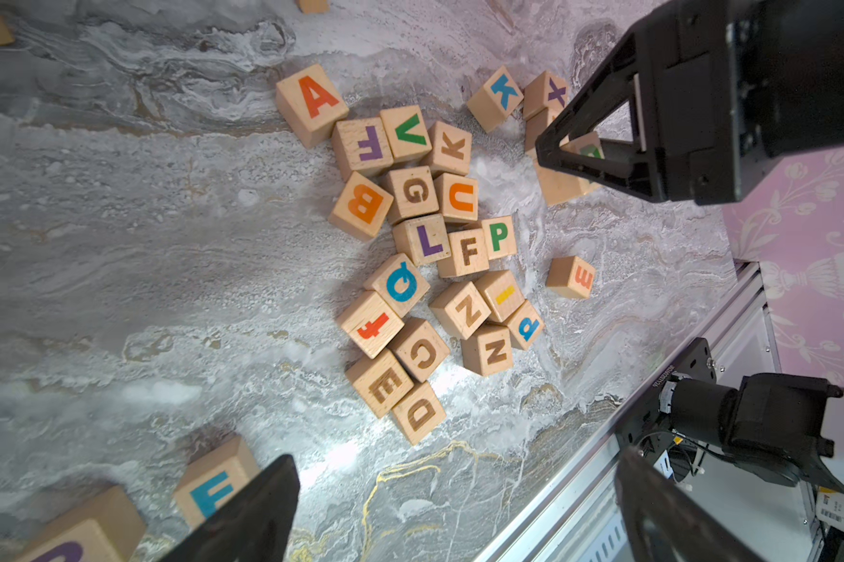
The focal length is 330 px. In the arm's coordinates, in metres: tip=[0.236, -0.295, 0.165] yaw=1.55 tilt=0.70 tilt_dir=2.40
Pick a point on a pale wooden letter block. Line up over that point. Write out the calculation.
Pale wooden letter block: at (367, 321)
Going straight down, the gripper lands at: (362, 377)
Gap right in the image ≈ 0.002 m
Gap up in the image ≈ 0.032 m
Image right, in the arm's axes = (cos(yaw), sin(yaw)) = (cos(1.55), sin(1.55)) = (0.021, 1.000)
Image up, in the arm's axes = (-sin(yaw), cos(yaw)) = (-1.000, 0.021)
Move = gap right × image right + gap up × image up = 0.002 × (0.021, 1.000) + 0.032 × (-1.000, 0.021) = (-0.032, 0.003) m
Goal = tip + move = (0.236, -0.295) + (-0.032, 0.003) = (0.204, -0.292) m
Length of the move = √((-0.032)² + 0.003²) = 0.032 m
Lined up to begin with (within 0.02 m)? 0.032 ≥ 0.02, so no
